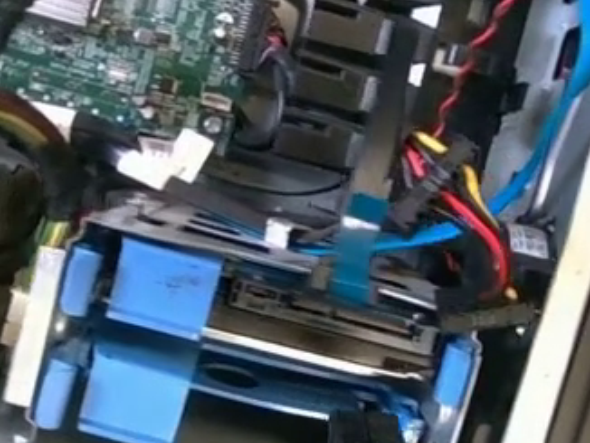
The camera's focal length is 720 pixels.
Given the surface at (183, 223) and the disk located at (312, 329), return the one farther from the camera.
The surface at (183, 223).
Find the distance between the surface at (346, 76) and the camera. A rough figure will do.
25 cm.
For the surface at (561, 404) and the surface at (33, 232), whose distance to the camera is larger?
The surface at (33, 232).
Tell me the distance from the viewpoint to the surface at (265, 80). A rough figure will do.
32 cm.
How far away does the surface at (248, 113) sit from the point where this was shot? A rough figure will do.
33 cm.
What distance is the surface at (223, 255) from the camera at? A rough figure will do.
20 cm.
